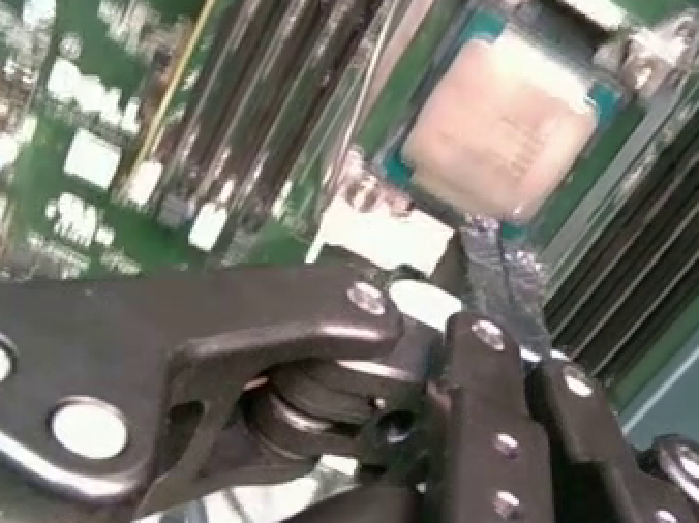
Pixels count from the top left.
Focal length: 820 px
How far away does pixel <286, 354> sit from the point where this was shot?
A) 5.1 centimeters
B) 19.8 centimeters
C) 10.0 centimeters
C)
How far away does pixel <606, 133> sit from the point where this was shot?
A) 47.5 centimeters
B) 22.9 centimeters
B)
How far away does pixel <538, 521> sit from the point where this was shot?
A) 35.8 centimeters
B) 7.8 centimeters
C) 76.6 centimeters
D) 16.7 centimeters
B)
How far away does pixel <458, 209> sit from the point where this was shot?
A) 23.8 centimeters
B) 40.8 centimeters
A)
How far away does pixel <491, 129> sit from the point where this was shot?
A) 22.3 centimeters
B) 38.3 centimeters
A)
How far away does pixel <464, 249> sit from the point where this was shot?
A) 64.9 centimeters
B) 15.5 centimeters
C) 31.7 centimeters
B)
